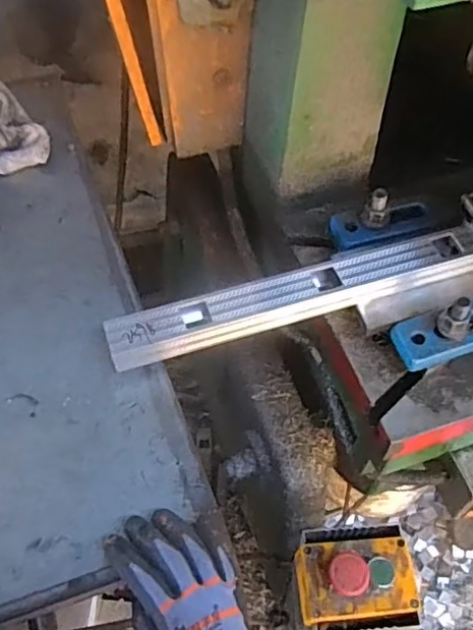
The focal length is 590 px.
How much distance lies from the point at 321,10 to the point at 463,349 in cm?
34.5

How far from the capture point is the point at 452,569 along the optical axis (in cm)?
125.0

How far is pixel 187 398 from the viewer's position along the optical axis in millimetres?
1462

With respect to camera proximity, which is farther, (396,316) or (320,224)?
(320,224)

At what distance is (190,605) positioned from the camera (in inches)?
17.82

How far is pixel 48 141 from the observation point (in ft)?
2.374

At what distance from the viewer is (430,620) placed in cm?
120.1

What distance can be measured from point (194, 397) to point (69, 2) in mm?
905

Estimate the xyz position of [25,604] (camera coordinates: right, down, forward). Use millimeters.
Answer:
(-171, 236, 466)

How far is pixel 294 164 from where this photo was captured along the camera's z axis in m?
0.720

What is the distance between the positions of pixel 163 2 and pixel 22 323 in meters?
0.367

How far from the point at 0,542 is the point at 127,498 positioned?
0.363 feet

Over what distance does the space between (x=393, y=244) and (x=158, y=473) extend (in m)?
0.336

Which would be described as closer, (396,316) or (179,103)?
(396,316)

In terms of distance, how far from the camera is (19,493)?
1.700 feet

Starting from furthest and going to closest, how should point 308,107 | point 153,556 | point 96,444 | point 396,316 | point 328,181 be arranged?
point 328,181 → point 308,107 → point 396,316 → point 96,444 → point 153,556

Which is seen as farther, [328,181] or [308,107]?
[328,181]

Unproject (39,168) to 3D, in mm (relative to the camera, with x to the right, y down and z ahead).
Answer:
(-231, -168, 726)

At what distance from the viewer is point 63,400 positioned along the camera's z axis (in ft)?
1.858

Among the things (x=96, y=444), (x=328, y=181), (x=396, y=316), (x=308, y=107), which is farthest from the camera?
(x=328, y=181)

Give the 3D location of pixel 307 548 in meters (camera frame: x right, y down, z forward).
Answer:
(0.070, 0.231, 0.563)

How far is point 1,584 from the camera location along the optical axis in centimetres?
47.2

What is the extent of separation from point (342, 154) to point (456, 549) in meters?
0.971
